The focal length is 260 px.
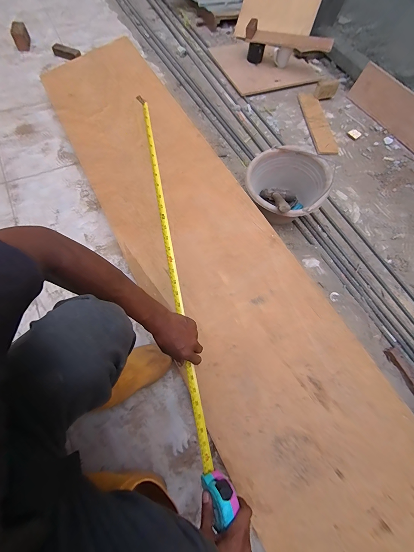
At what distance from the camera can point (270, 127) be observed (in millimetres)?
1170

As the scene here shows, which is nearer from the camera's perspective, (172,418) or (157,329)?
(157,329)

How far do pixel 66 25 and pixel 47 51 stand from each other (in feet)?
0.97

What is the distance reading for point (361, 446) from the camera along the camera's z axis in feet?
1.78

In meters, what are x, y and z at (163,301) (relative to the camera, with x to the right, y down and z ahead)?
(-0.118, 0.069, 0.709)

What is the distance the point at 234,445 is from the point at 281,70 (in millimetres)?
1641

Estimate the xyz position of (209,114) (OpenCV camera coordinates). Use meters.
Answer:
(0.013, -0.732, 1.173)

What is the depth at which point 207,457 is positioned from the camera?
1.653ft

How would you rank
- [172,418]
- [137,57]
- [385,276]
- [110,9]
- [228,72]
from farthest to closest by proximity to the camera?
[110,9] > [228,72] > [137,57] > [385,276] > [172,418]

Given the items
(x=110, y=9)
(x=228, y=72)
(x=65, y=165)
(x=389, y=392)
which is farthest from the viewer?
(x=110, y=9)

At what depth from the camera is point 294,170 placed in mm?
932

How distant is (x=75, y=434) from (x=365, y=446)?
658 mm

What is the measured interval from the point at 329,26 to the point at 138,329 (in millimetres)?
1895

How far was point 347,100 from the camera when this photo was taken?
1305 millimetres

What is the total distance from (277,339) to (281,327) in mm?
31

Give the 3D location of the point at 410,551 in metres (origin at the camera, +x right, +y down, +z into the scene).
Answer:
(0.441, 0.598, 0.561)

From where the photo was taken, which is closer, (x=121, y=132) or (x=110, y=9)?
(x=121, y=132)

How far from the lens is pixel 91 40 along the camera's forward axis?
1.43 m

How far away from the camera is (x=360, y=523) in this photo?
19.97 inches

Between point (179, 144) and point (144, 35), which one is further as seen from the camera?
point (144, 35)

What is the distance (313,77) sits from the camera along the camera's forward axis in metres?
1.32

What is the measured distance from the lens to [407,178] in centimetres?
109.1

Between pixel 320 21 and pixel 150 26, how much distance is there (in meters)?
0.93
